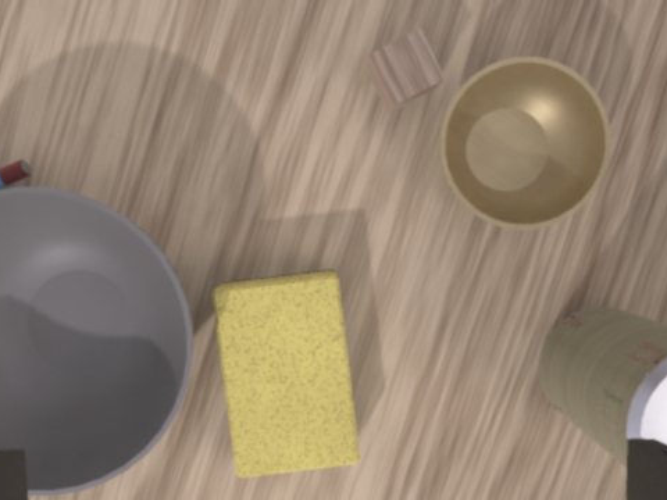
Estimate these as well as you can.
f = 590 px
1. my fingertips and the sponge at column 286, row 372, less than 10 centimeters apart? Answer in JSON.
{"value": false}
2. Approach-axis distance from fingertips to the bowl at column 36, row 336, please. In cm, please. Answer in JSON.
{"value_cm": 25.0}
3. how far is the can at column 655, row 388 in front of gripper along the direction its pointing
In cm, please. Answer in JSON.
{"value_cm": 14.8}
4. What's the straight-line gap from fingertip to the bowl at column 524, row 143? In cm, please. Answer in JSON.
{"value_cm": 29.5}
5. How far am I from the surface at column 38, row 450, measured at the fingertips? In cm, please. Answer in JSON.
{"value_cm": 28.6}
6. What left-right shift would put the TCP in line with the can at column 655, row 388? In cm, please. Answer in JSON. Use signs: + is left.
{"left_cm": -14.4}
